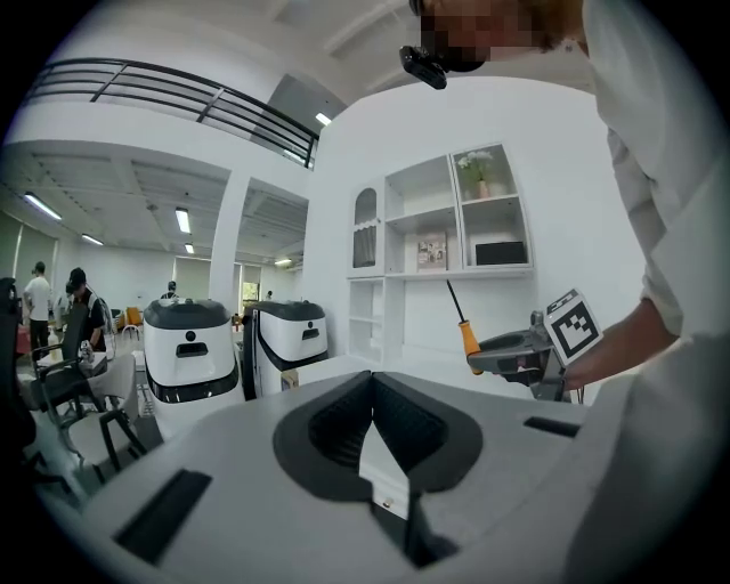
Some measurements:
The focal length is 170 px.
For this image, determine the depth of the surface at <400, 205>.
Around 109.2 cm.

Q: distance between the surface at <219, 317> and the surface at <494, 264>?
It's about 137.7 cm.

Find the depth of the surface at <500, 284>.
That's 75.3 cm.

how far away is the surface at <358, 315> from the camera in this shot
That's 113.4 cm.

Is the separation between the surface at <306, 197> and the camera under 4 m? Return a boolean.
true

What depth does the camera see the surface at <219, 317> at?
77.5 cm or so.

